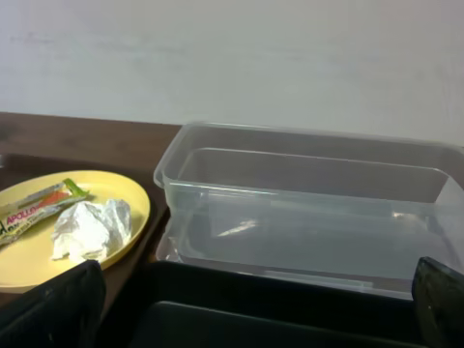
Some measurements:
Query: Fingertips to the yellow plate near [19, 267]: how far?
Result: about 30.0cm
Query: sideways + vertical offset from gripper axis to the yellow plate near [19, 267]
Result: 22.0cm to the left, 13.2cm down
